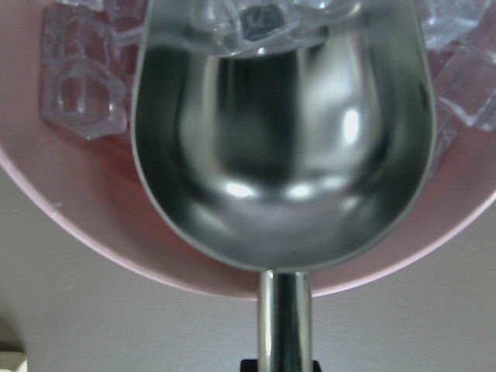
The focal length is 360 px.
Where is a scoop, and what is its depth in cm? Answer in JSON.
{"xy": [284, 160], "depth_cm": 12.8}
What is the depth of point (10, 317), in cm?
21.9
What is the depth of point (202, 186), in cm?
12.4
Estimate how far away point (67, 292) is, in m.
0.220
